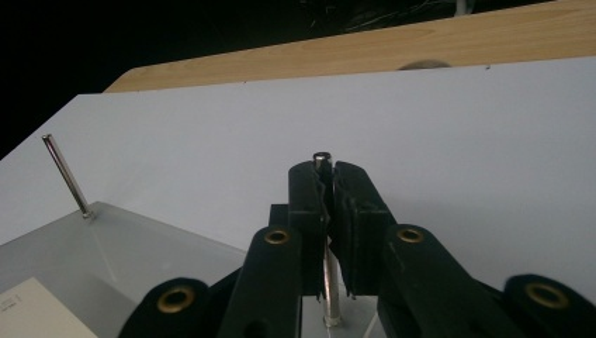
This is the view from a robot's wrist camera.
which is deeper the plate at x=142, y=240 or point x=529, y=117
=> plate at x=142, y=240
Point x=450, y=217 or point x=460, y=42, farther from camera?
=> point x=460, y=42
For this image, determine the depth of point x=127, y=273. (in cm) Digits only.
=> 18.6
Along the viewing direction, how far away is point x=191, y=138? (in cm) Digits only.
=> 26.5
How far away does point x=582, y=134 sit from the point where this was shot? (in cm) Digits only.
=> 13.3
